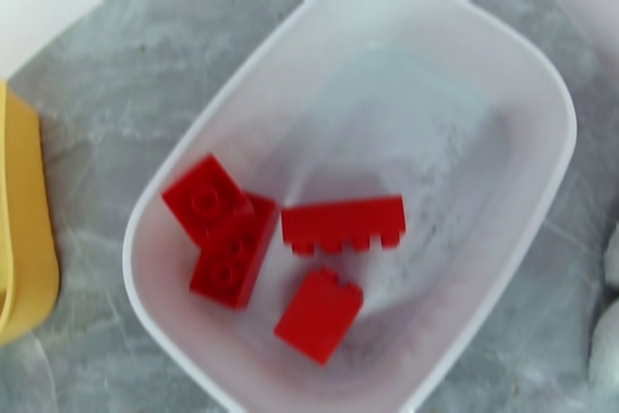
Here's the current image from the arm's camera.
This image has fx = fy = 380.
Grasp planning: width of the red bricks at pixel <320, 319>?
3 cm
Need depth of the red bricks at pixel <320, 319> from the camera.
18 cm
